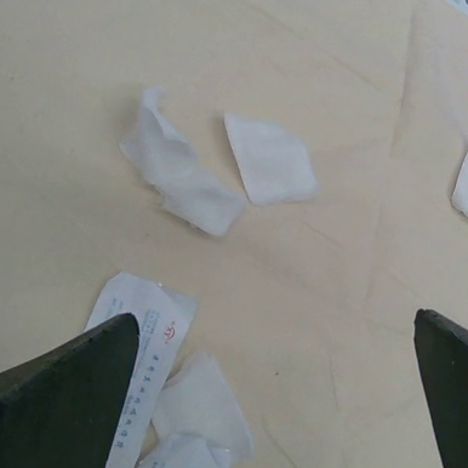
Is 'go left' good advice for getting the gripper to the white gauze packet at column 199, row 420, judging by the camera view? yes
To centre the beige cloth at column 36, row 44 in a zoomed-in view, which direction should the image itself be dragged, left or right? right
